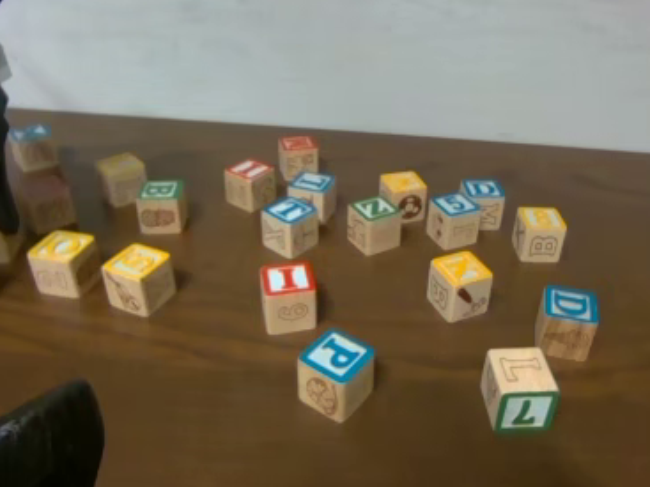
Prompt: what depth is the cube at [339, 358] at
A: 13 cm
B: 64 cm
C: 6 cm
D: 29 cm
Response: D: 29 cm

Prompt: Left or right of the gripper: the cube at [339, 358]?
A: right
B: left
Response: B: left

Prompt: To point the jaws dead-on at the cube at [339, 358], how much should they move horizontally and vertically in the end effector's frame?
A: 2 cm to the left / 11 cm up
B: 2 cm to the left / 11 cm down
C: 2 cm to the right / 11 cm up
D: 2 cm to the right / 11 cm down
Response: B: 2 cm to the left / 11 cm down

